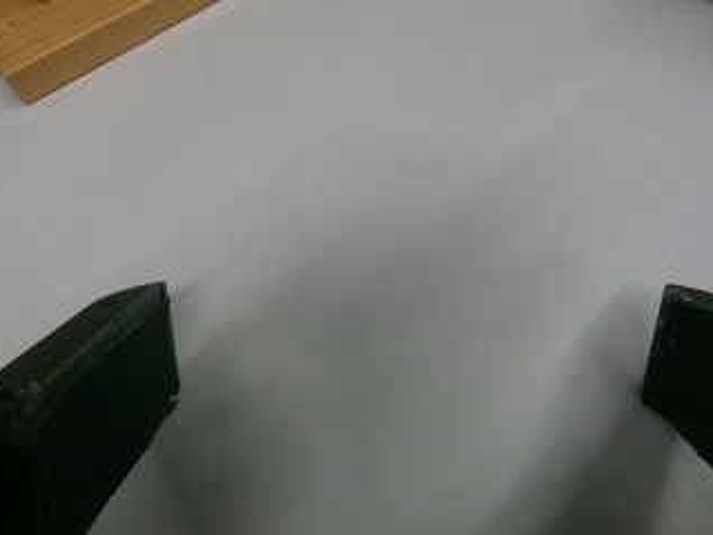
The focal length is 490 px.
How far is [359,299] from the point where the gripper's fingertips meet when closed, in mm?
12

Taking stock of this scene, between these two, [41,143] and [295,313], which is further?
[41,143]

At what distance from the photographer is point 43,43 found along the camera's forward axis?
0.133m

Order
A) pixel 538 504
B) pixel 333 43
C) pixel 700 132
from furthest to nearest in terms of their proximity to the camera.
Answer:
pixel 333 43 > pixel 700 132 > pixel 538 504

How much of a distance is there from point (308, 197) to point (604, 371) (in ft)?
0.255

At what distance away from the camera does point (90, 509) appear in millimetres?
64

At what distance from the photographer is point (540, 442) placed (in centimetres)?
9.8

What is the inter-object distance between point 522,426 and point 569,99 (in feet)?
0.276

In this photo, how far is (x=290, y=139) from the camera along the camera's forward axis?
131mm

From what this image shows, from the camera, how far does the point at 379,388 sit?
10.3cm

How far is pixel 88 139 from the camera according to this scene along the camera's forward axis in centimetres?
13.2

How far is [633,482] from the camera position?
3.23 inches

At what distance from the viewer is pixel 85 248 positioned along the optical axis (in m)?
0.107

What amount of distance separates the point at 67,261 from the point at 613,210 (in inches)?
4.60

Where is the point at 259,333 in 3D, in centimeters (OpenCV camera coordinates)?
(-2.1, 1.5, 10.8)

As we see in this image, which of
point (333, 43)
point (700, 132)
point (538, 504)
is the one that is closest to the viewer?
point (538, 504)

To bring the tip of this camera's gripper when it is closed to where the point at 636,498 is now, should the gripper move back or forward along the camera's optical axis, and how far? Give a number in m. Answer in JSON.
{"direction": "back", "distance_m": 0.032}

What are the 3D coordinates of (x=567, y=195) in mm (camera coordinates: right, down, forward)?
(47, -16, 107)

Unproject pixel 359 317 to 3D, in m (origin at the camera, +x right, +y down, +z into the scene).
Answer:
(0.001, 0.011, 0.109)

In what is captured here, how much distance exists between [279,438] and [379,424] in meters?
0.021

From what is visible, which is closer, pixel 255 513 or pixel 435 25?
pixel 255 513

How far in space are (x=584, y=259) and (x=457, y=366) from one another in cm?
3.5

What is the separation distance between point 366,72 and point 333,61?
0.036 ft

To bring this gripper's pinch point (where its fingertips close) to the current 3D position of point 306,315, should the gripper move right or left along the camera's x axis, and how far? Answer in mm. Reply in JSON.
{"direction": "left", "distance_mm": 24}

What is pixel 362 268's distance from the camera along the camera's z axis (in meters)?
0.115

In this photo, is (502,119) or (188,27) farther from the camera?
(188,27)

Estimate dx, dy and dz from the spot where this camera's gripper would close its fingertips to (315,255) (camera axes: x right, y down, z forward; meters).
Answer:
(-0.022, -0.010, 0.003)
